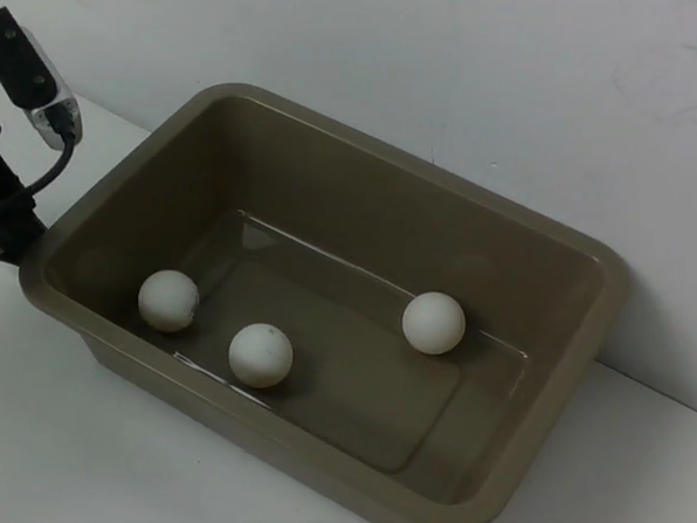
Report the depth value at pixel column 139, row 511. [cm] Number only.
61.1
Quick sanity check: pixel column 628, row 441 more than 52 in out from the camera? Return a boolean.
False
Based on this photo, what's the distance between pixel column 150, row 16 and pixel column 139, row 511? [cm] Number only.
34.7
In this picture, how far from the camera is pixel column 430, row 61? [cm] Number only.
63.9
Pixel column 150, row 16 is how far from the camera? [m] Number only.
0.747
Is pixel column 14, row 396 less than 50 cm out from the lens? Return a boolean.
False
